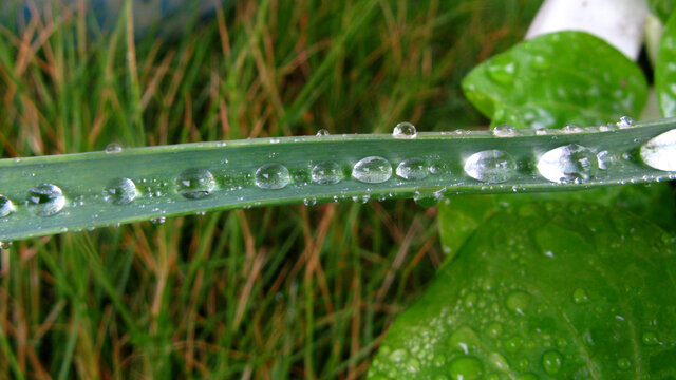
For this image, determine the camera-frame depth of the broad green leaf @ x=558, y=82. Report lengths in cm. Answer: about 11.9 cm
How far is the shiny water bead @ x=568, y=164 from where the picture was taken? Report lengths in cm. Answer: about 9.1 cm
